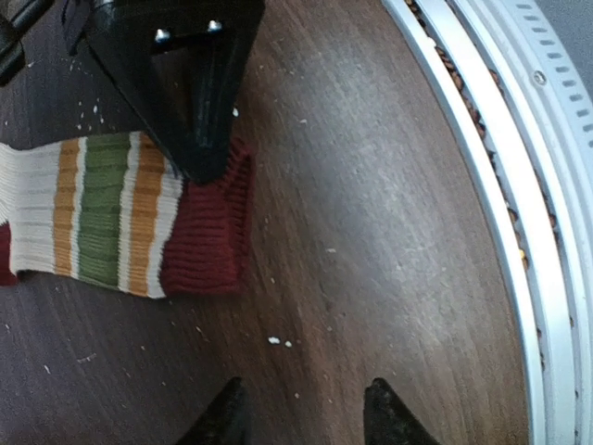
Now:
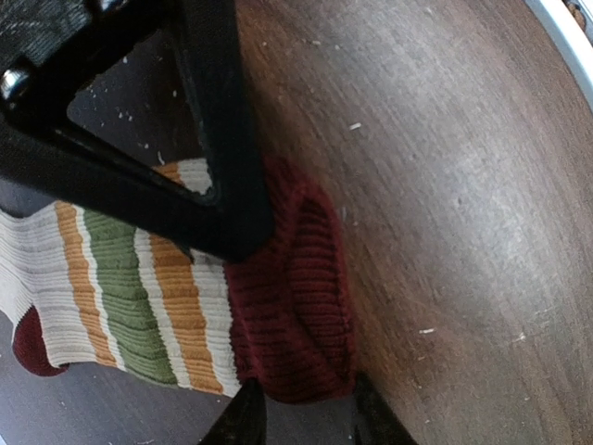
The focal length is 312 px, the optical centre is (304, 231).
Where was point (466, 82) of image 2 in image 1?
[371, 108]
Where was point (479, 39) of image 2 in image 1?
[385, 86]
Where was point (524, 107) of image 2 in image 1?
[406, 125]
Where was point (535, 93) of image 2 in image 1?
[414, 119]
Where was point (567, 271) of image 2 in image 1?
[430, 226]
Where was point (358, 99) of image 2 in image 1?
[307, 107]
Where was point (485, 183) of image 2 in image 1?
[374, 163]
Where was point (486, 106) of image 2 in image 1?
[381, 122]
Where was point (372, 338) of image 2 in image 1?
[293, 251]
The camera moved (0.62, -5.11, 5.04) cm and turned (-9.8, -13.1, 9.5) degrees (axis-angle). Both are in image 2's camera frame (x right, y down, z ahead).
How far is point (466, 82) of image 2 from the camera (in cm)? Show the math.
Same point in image 1: (371, 108)
Lens distortion: too large to triangulate
Estimated depth ≈ 7.5 cm
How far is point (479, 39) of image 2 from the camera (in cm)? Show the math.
Same point in image 1: (385, 86)
Lens distortion: too large to triangulate
Estimated depth ≈ 7.1 cm
